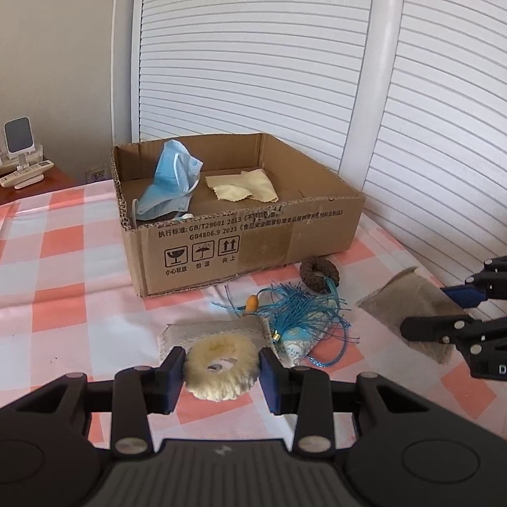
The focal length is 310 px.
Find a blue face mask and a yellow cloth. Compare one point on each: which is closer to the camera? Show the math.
Blue face mask: at (178, 170), depth ≈ 34.8 cm
Yellow cloth: at (250, 185), depth ≈ 43.2 cm
Comparison: 34.8 < 43.2
Closer to the camera: blue face mask
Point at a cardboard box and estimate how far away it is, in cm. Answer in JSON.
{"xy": [227, 240], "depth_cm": 27.4}
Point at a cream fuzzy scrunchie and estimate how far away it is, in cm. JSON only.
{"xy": [222, 362], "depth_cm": 13.7}
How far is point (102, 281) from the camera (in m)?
0.301
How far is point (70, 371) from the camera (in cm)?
22.2
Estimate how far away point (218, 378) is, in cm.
12.8
